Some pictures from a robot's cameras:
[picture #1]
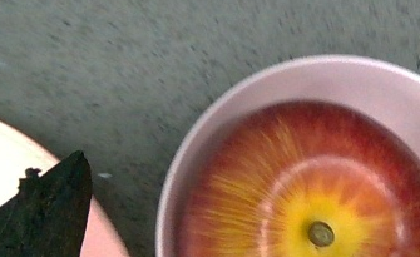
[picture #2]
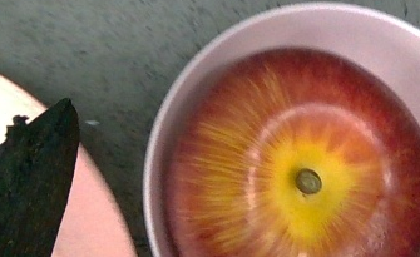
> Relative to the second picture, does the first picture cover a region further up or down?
up
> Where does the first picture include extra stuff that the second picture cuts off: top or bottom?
top
